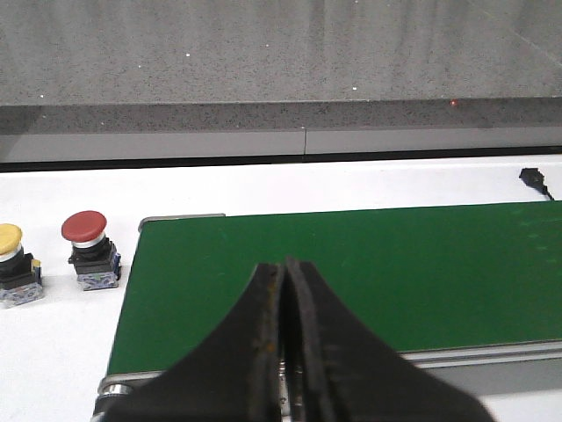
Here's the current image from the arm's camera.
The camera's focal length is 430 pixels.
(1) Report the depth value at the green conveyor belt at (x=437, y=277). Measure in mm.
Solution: 351 mm, roughly.
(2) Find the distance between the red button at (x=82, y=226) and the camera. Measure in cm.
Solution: The depth is 38.9 cm.
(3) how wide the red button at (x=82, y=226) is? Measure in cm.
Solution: I'd say 3.7 cm.
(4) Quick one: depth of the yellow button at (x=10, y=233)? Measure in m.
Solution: Estimated at 0.381 m.
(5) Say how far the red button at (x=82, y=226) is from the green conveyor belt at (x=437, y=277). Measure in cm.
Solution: I get 30.9 cm.
